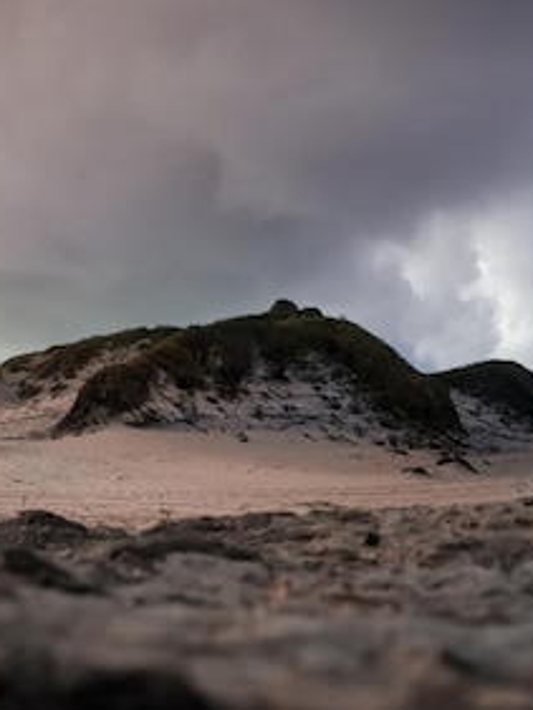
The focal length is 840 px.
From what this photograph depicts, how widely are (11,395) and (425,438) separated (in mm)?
12692

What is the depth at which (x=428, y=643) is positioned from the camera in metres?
1.37

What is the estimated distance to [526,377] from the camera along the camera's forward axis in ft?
113

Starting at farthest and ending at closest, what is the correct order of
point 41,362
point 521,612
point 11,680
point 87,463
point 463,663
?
point 41,362 > point 87,463 > point 521,612 > point 463,663 > point 11,680

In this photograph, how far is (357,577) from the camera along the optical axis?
211cm

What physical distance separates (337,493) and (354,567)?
30.4 ft

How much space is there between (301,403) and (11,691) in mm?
21429

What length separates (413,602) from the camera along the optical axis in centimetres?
178

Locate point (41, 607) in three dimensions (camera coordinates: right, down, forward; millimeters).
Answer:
(-391, 441, 1390)

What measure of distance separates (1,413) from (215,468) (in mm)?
11259

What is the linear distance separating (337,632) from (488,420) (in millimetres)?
28301

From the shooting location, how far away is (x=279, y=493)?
35.4 ft

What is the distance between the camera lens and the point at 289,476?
45.2ft

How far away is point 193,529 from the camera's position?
3.21m

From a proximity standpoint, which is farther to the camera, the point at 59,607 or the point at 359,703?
the point at 59,607

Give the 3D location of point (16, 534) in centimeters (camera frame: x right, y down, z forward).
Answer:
(-108, 77, 346)

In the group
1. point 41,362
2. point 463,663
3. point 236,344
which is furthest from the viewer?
point 41,362

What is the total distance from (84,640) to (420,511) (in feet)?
8.78

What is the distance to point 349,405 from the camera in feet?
74.6

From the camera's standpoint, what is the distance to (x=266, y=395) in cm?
2235

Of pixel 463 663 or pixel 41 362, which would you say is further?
pixel 41 362

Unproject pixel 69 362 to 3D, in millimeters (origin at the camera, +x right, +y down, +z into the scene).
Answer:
(-6358, 280, 26833)
